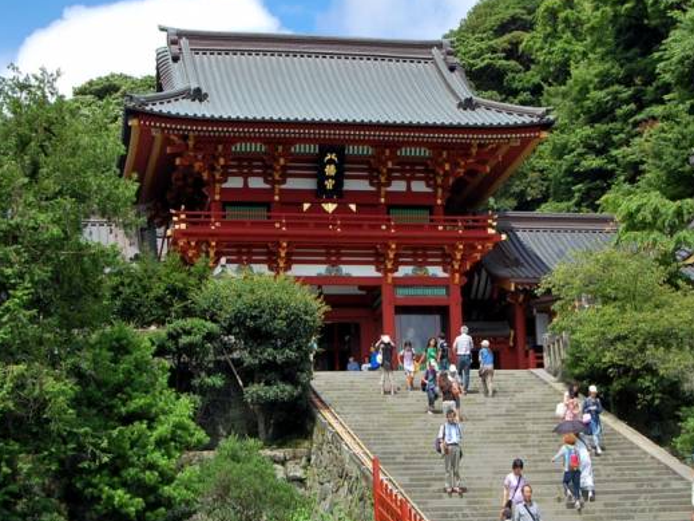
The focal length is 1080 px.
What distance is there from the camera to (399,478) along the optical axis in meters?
17.8

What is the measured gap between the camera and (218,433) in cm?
2179

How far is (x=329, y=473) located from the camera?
19553mm

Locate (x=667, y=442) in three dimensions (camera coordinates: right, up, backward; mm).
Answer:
(6739, -3819, -22677)

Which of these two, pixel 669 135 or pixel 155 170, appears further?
pixel 669 135

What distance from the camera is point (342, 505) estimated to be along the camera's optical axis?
18290 millimetres

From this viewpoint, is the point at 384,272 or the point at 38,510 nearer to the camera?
the point at 38,510

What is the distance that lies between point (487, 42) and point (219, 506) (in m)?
46.8

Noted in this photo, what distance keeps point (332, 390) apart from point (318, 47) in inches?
580

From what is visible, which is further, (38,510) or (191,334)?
(191,334)

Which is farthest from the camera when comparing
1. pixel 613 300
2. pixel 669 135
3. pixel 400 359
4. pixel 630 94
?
pixel 630 94

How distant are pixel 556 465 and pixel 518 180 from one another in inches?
1312

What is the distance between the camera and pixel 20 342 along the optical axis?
15632 mm

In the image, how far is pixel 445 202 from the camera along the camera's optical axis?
107 ft

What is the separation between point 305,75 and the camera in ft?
106

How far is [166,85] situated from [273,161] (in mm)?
5176

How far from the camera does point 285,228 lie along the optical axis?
27.1m

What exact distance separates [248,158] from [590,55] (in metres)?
25.7

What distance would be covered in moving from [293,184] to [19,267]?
547 inches

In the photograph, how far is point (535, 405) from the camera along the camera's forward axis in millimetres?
22329

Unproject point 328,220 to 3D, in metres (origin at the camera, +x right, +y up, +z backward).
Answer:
(-0.48, 1.03, -27.73)

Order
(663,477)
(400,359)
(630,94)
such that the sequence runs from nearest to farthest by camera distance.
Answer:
(663,477) < (400,359) < (630,94)

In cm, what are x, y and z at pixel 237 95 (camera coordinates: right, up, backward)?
(-301, 451, -2950)
